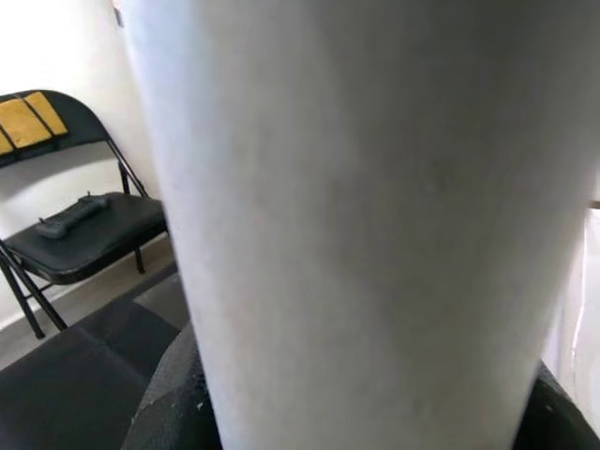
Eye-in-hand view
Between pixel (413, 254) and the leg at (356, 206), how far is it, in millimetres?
approx. 10 mm

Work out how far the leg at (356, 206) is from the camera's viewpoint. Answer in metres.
approx. 0.050 m

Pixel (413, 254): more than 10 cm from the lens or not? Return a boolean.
false

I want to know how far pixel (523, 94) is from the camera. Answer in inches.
approx. 1.8 in

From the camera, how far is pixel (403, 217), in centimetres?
approx. 5.0 cm

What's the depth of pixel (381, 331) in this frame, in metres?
approx. 0.055 m

